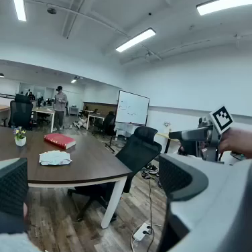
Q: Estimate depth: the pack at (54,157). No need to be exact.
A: 0.5 meters.
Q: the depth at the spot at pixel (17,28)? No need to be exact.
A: 1.0 meters.
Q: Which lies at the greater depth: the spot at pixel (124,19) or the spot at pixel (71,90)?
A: The spot at pixel (71,90).
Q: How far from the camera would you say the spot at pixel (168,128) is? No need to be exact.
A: 3.0 meters.
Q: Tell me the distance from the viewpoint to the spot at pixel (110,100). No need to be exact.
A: 4.8 meters.
